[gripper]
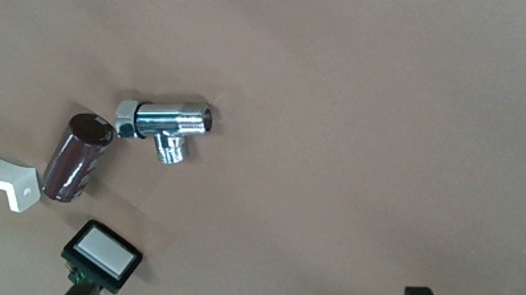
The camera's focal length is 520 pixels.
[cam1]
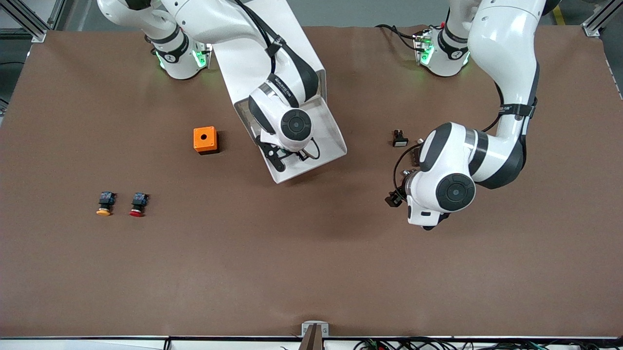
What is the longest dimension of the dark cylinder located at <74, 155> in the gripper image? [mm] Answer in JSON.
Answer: {"estimate_mm": 66}
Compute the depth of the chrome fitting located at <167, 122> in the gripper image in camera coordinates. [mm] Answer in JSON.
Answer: {"estimate_mm": 314}
